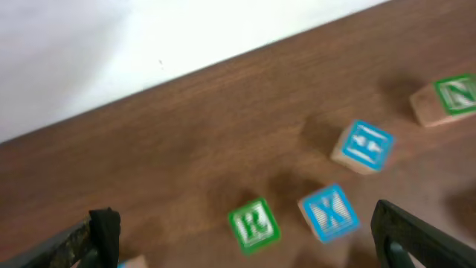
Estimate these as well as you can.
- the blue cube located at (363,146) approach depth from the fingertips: 9 cm
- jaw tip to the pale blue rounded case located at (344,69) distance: Not found
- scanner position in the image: Scanner not found
